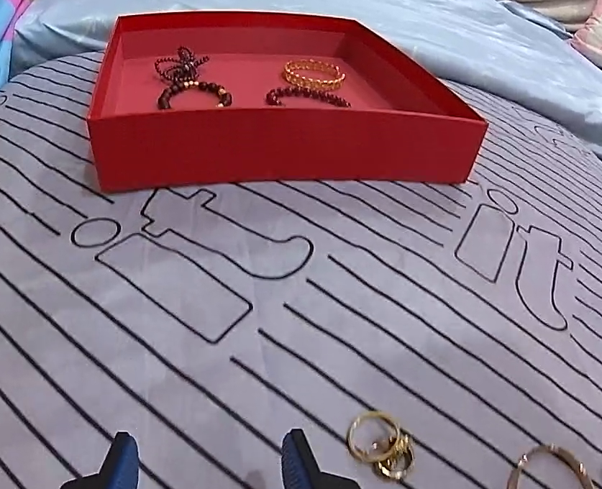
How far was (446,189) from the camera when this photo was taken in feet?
0.964

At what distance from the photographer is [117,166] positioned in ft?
0.735

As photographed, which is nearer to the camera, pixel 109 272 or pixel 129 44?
pixel 109 272

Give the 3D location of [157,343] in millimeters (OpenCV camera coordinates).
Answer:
(-58, 40, 169)

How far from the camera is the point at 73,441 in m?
0.132

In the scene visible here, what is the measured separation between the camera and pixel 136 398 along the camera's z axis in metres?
0.150

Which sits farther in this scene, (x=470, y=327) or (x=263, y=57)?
(x=263, y=57)

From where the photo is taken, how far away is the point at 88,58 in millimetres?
397

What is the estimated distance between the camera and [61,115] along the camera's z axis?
0.301 m

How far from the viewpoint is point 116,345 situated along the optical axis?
0.165 m

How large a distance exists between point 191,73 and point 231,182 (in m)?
0.164

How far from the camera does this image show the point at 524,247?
0.870 ft

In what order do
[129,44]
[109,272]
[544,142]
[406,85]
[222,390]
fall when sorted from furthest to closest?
[544,142], [129,44], [406,85], [109,272], [222,390]

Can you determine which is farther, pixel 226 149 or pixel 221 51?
pixel 221 51

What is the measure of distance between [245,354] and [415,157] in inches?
6.75

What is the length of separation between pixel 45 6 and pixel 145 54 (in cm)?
20.0

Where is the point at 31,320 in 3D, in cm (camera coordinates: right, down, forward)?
(-11.7, 3.0, 16.5)

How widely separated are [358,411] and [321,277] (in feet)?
0.227

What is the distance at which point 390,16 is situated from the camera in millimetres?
550

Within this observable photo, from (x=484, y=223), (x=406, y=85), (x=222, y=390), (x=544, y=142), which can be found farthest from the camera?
(x=544, y=142)

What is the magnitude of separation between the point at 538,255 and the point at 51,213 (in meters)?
0.297

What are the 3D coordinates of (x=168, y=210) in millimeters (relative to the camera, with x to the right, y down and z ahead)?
(-70, -20, 231)

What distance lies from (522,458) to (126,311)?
7.34 inches
